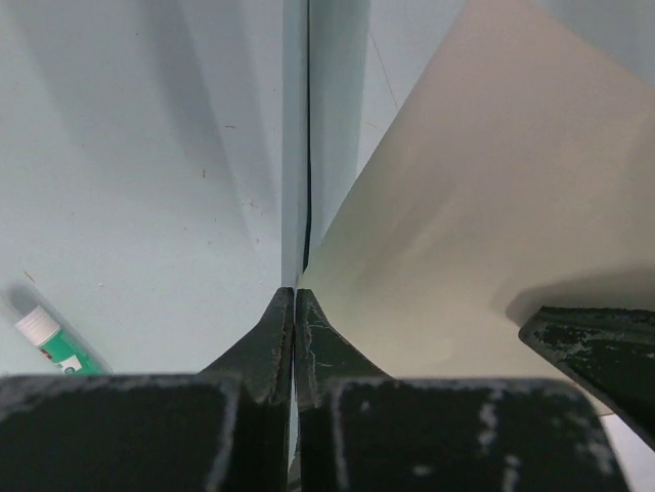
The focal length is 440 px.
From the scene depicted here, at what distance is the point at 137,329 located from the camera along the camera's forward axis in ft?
1.06

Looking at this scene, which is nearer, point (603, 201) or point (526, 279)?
point (603, 201)

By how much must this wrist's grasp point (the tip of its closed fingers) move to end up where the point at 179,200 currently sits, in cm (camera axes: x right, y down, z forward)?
(-9.5, -5.2, 16.0)

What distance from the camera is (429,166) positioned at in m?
0.12

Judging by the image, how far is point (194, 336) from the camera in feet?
1.10

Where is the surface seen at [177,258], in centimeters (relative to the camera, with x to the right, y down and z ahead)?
(-11.1, 0.9, 31.8)

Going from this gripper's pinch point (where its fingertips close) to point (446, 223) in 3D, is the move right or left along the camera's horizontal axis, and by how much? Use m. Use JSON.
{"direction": "right", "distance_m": 0.044}

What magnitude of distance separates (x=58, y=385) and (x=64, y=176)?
0.994 ft

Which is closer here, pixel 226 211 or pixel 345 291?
pixel 345 291

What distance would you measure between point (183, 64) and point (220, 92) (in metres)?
0.03

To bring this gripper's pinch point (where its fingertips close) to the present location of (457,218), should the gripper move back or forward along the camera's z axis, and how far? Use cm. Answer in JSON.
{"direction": "back", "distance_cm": 2.6}

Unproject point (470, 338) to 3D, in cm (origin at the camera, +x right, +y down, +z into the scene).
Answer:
(4.5, 3.0, 14.3)

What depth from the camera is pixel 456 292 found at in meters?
0.14

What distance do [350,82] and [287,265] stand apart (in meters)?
0.14

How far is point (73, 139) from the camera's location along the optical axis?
0.925 ft

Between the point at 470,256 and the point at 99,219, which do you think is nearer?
the point at 470,256

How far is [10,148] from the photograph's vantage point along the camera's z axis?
273 mm

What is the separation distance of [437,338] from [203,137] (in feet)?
0.73

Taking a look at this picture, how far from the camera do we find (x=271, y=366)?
0.274 feet

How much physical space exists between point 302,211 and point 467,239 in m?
0.22

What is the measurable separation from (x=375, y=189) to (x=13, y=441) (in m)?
0.11

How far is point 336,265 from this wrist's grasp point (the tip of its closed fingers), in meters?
0.02

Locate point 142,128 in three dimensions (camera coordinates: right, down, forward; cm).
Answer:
(-12.6, -8.0, 29.1)

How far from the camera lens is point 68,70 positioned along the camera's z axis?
0.891ft

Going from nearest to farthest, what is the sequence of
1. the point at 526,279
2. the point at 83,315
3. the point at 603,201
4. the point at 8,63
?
the point at 603,201
the point at 526,279
the point at 8,63
the point at 83,315

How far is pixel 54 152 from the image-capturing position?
281 millimetres

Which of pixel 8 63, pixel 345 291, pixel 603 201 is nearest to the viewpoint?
pixel 603 201
